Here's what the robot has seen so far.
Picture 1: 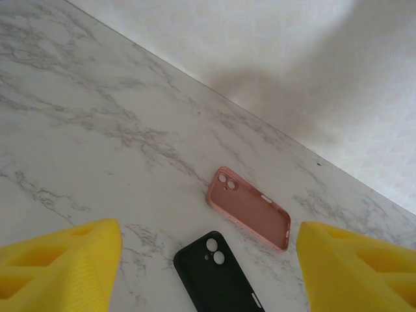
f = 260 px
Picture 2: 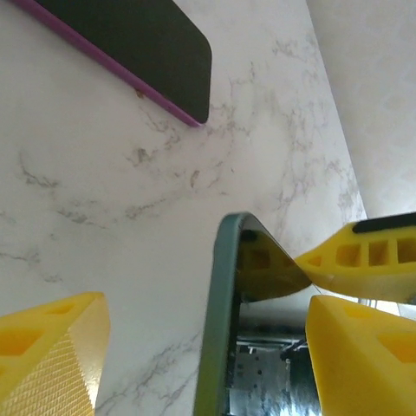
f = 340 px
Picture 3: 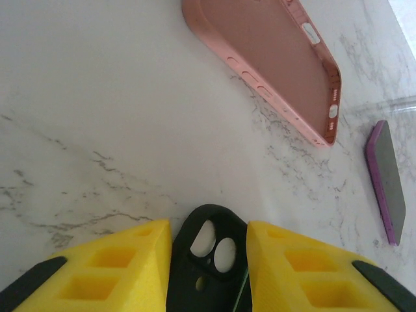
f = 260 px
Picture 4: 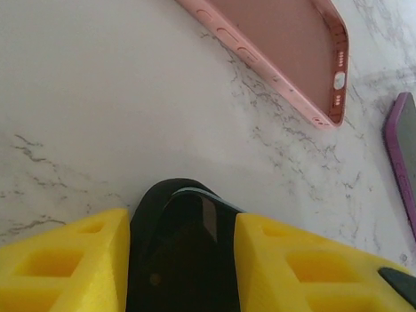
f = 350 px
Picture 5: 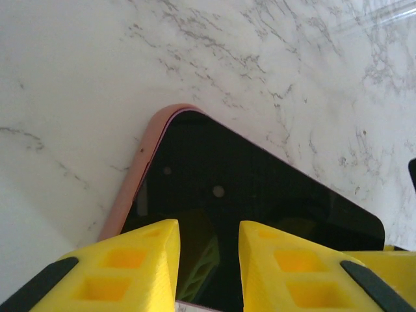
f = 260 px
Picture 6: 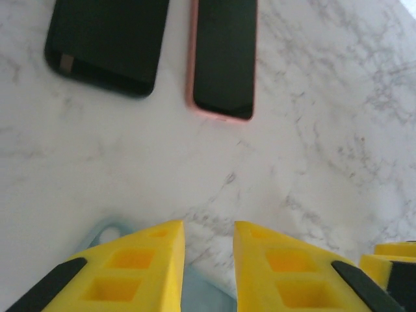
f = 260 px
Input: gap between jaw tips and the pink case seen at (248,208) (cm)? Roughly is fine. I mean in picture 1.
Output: 31 cm
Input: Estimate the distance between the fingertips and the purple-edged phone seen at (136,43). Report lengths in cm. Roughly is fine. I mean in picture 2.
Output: 15 cm
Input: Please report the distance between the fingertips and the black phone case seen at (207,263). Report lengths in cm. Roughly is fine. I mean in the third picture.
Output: 2 cm
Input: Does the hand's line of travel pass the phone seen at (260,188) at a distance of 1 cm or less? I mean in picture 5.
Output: Nope
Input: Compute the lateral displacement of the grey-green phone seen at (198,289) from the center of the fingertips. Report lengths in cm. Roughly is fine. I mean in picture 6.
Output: Left by 1 cm
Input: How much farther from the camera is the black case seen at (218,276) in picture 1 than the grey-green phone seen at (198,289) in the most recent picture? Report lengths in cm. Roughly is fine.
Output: 9 cm
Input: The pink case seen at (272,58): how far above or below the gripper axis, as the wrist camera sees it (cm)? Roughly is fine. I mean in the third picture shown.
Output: Up by 5 cm
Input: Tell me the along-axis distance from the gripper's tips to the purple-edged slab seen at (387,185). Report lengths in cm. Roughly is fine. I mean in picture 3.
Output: 17 cm
